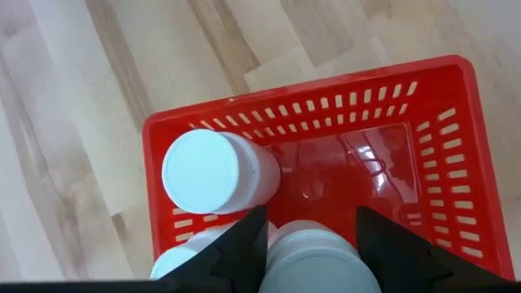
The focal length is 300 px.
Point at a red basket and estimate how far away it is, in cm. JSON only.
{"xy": [387, 122], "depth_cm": 17.6}
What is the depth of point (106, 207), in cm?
21.6
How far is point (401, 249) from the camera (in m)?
0.075
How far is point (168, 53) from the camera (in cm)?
21.3
